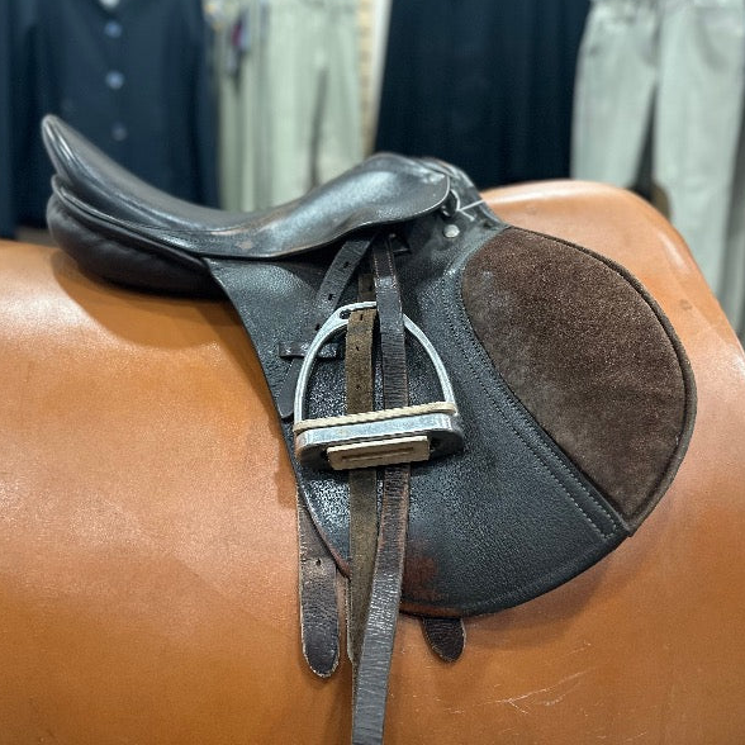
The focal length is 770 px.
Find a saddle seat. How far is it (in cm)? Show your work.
Pixel: (202, 231)
Edge pixels: (50, 219), (449, 193)
Size in pixels = sqrt((449 - 50)^2 + (219 - 193)^2) = 400 px
True size ≈ 37.0 cm
Depth = focal length * true size / size in pixels = 770 * 37.0 / 400 = 71.2 cm
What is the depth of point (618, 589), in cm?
56.1
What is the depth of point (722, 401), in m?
0.601
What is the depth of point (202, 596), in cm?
55.7
